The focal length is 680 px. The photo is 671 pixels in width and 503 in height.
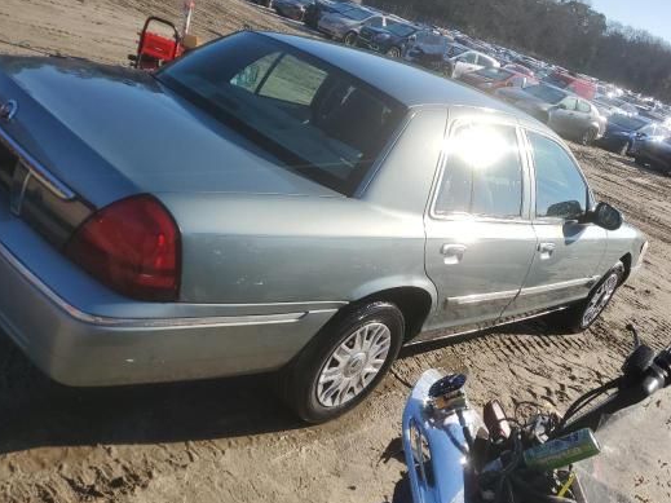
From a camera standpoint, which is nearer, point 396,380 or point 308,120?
point 308,120

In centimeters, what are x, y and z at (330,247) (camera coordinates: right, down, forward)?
(-2, -2, 282)

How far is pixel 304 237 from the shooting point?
8.89 feet

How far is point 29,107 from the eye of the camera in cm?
269

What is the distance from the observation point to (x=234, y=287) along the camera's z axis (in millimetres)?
2542

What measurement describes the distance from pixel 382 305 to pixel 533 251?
1.43 m

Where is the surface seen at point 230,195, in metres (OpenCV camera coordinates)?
(-0.39, -0.21, 2.55)

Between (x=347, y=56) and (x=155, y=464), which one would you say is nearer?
(x=155, y=464)

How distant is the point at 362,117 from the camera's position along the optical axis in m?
3.36

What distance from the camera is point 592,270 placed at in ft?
17.7

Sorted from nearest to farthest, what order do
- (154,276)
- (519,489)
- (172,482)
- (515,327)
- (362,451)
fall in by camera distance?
(519,489)
(154,276)
(172,482)
(362,451)
(515,327)

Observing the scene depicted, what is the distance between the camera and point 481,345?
512cm

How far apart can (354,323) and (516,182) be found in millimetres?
1556

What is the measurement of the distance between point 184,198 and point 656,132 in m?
24.9

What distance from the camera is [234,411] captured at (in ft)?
10.9

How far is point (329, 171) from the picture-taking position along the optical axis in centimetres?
309

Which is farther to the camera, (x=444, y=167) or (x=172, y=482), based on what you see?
(x=444, y=167)

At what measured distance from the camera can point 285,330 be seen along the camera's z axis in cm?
283

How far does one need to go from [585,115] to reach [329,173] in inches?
797

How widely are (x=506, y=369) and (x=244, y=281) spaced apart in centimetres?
290

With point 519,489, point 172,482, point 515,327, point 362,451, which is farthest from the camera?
point 515,327

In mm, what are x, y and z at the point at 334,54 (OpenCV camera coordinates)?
(-8, -1089, 3795)

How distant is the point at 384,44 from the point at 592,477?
82.5 ft
